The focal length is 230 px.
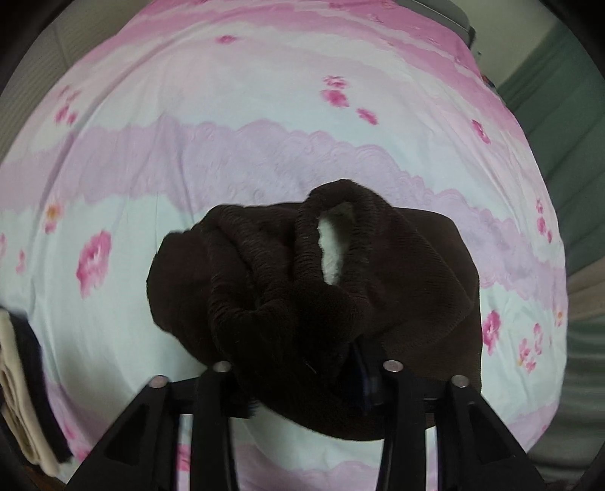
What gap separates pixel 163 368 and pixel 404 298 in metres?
0.218

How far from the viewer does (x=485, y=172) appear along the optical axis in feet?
1.044

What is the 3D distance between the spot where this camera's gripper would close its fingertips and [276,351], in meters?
0.047

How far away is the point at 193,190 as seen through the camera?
0.220m

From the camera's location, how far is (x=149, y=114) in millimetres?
225

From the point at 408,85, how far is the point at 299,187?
361 millimetres

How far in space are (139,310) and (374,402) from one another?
217 mm

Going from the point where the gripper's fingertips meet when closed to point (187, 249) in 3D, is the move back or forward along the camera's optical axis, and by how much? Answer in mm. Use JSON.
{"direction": "forward", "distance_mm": 23}

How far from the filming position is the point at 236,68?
0.844 ft

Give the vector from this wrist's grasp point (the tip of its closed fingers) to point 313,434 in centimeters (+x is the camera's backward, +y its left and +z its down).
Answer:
(-7.0, -0.8, 14.9)

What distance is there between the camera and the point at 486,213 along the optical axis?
29.5 cm

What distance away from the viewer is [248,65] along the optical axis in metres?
0.263

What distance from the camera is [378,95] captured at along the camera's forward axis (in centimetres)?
29.9

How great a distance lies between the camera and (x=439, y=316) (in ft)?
0.402

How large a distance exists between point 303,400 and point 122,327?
0.656ft

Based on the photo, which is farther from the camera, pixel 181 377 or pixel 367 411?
pixel 181 377

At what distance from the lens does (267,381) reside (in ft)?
0.269

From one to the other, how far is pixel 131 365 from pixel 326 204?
232 millimetres

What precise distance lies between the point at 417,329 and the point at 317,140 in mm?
225

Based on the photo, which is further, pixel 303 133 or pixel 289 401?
pixel 303 133

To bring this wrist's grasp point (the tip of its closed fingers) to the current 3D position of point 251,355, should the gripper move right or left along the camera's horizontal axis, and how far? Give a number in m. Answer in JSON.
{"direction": "left", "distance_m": 0.022}

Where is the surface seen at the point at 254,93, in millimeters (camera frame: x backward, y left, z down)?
(-252, 69, -226)

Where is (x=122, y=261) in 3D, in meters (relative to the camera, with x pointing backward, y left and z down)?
(-0.185, 0.187, 0.001)

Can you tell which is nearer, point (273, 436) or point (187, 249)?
point (187, 249)

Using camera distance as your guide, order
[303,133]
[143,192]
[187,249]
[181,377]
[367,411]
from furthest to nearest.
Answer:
[303,133]
[143,192]
[181,377]
[187,249]
[367,411]

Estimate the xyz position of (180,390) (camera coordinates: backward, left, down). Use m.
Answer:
(-0.065, 0.044, 0.046)

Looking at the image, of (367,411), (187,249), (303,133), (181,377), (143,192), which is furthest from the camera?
(303,133)
